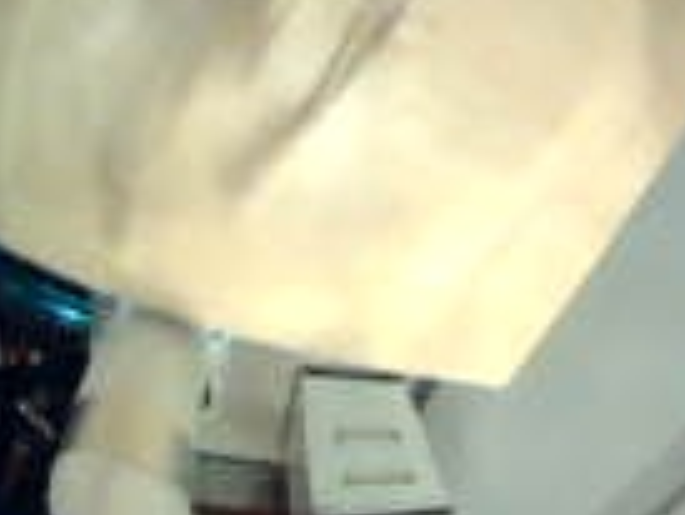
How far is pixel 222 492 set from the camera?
142.6cm

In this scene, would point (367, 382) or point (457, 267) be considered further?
point (367, 382)

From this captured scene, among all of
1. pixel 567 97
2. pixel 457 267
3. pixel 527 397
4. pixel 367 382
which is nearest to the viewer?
pixel 567 97

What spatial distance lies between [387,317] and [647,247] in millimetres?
648

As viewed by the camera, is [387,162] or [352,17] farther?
[387,162]

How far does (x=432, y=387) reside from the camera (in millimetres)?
1218

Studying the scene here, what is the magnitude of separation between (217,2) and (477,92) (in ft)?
0.56

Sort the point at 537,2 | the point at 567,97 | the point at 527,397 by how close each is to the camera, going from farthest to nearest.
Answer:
the point at 527,397 > the point at 567,97 > the point at 537,2

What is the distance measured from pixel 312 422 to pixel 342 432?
9.1 cm

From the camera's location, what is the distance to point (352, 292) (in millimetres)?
298

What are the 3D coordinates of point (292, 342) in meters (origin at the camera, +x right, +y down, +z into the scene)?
(-0.043, 0.068, 0.318)

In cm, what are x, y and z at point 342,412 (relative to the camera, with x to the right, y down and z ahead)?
(-2.2, 46.3, 113.1)

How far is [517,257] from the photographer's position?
29.3 cm

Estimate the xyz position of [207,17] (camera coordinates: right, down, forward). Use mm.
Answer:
(-88, -131, 201)

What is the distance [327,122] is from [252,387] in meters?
1.24

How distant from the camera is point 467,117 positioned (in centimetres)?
23.4

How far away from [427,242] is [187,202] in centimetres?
16.9

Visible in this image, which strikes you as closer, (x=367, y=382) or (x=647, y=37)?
(x=647, y=37)

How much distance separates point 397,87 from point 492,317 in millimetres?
218

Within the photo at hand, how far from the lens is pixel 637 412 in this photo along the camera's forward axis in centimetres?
53.8

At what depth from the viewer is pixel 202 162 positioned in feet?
0.80

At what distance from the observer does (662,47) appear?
19.9 centimetres

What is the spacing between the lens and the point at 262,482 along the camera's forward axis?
151.8 centimetres
